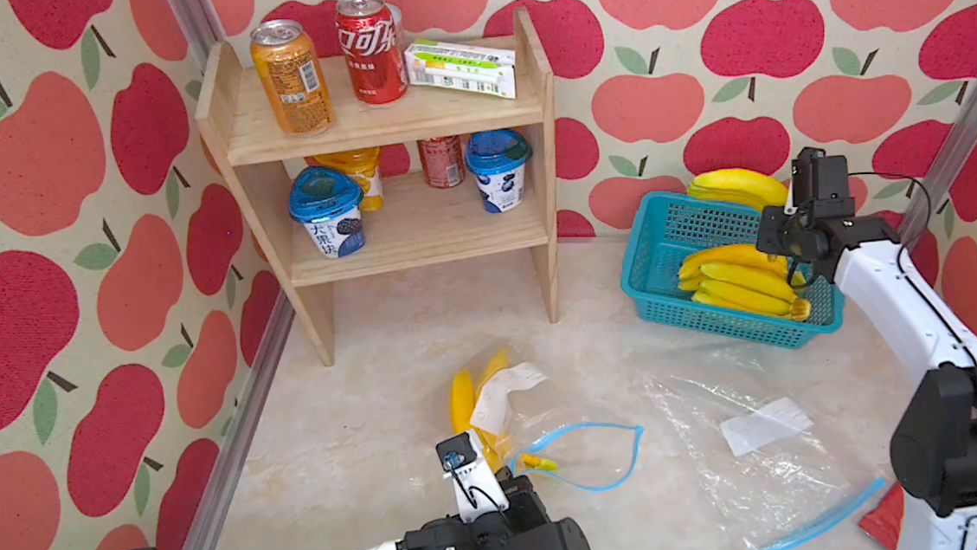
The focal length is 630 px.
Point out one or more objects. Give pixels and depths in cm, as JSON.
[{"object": "wooden shelf", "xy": [418, 229], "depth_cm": 97.4}, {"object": "yellow yogurt cup", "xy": [362, 165], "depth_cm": 90.5}, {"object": "green white box", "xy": [439, 67], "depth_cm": 78.3}, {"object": "red cola can", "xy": [376, 63], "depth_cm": 74.8}, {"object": "orange soda can", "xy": [287, 57], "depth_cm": 66.8}, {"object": "small red can", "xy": [442, 160], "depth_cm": 96.2}]
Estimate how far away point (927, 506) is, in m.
0.57
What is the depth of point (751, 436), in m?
0.91
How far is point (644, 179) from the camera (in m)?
1.17
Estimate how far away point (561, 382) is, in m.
1.04
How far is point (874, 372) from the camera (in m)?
1.05
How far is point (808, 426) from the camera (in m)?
0.87
